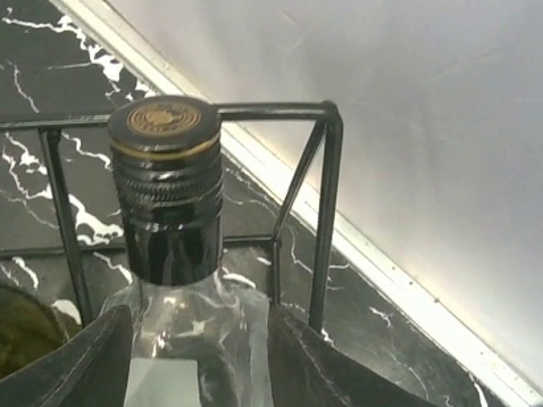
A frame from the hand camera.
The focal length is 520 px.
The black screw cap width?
~0.027 meters
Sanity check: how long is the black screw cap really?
~0.051 meters
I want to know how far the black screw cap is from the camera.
~0.124 meters
